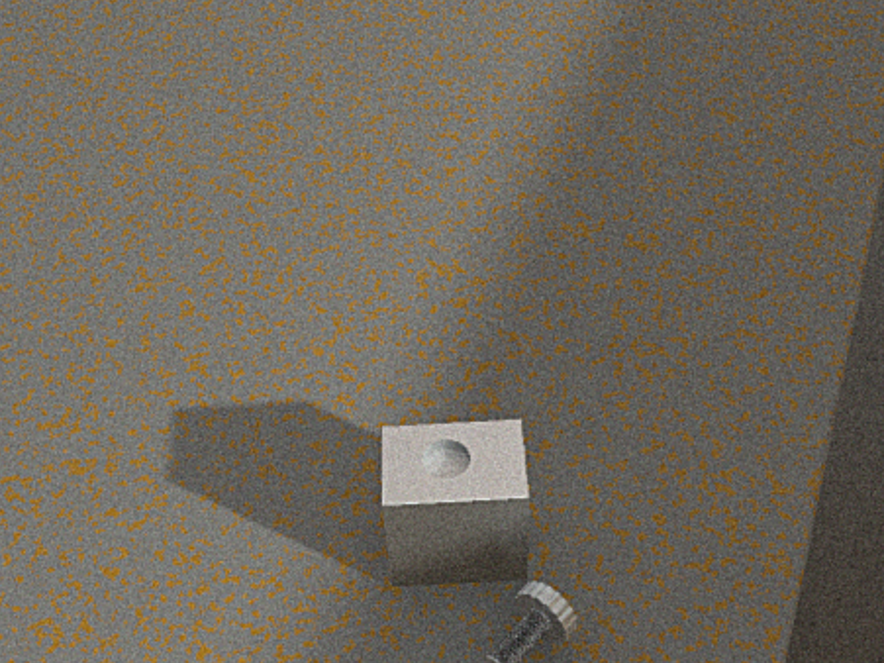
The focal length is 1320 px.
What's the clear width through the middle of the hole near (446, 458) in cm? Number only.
2
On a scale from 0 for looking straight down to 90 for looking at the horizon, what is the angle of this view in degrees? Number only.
42
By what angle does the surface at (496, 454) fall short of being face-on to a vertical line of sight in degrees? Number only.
0
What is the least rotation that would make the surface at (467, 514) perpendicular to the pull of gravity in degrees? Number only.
90
